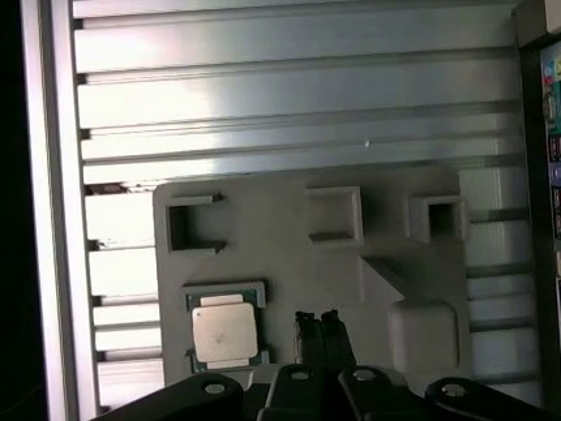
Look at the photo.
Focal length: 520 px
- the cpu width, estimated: 1.7 inches
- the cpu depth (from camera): 13.7 inches
